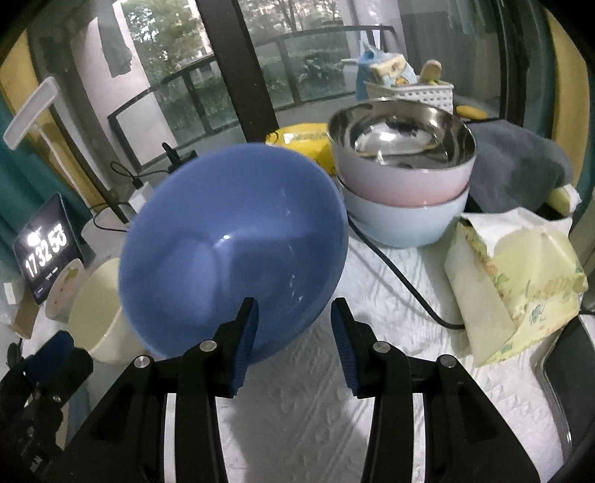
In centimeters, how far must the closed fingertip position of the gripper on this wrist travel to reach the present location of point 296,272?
5.2

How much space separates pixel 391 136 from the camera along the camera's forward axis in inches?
6.69

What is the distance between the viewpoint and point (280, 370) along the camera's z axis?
14.9 cm

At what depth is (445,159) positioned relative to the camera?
0.459 feet

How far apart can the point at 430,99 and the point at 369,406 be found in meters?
0.310

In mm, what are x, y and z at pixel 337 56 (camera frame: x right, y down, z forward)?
(384, -1650, 1502)

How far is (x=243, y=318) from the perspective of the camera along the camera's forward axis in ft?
0.323

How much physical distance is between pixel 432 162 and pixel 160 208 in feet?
0.734

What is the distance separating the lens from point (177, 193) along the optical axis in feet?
0.582

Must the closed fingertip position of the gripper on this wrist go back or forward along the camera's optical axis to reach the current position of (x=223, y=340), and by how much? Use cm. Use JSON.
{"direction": "back", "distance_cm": 4.7}

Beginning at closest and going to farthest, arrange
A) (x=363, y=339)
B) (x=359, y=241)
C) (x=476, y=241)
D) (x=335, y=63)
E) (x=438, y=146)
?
(x=363, y=339), (x=476, y=241), (x=438, y=146), (x=359, y=241), (x=335, y=63)

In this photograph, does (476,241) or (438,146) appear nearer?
(476,241)

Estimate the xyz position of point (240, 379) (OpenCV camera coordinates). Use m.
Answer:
(-0.020, 0.051, 0.074)

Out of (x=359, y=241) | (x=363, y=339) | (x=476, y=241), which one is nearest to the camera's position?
(x=363, y=339)

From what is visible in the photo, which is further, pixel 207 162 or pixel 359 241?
pixel 359 241

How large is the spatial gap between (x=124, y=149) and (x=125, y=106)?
392 mm

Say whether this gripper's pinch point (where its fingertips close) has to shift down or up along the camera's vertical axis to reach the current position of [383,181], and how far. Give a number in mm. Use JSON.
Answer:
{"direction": "up", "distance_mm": 74}

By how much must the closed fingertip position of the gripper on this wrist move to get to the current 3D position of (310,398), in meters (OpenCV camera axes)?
(0.010, 0.069, 0.001)

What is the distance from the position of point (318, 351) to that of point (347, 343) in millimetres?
79

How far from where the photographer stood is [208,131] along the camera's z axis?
1635 mm

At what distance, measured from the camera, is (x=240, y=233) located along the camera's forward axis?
20.9 centimetres

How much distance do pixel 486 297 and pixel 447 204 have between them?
6.6 centimetres

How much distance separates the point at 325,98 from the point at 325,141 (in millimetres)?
1774

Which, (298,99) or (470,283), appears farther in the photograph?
(298,99)

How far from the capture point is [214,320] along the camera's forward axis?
16.7 centimetres

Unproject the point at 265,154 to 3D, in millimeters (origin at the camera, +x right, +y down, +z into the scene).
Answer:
(-23, -71, 171)

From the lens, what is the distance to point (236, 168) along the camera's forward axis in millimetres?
183
